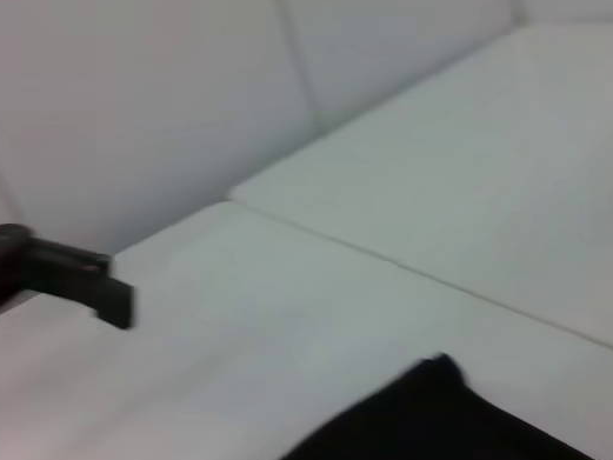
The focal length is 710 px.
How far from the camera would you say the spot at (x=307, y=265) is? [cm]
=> ~66.1 cm
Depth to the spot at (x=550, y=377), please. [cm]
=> ~44.5 cm
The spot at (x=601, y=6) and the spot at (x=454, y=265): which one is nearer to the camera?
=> the spot at (x=454, y=265)
